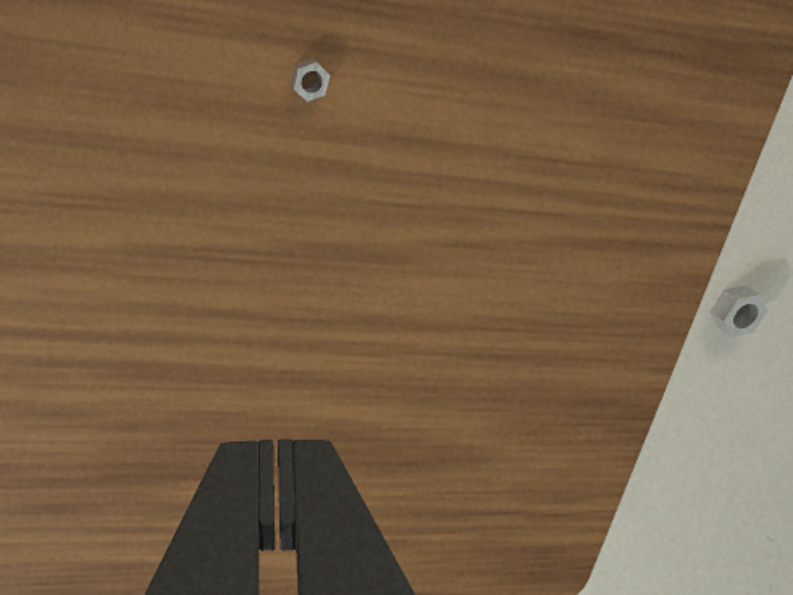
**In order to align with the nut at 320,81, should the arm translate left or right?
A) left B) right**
B

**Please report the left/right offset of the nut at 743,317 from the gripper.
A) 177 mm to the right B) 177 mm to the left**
A

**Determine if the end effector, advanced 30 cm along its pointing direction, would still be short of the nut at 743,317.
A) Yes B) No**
B

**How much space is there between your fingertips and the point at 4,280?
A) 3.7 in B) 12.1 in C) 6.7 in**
C

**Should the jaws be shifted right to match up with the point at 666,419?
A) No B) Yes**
B

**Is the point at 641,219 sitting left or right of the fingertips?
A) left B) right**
B

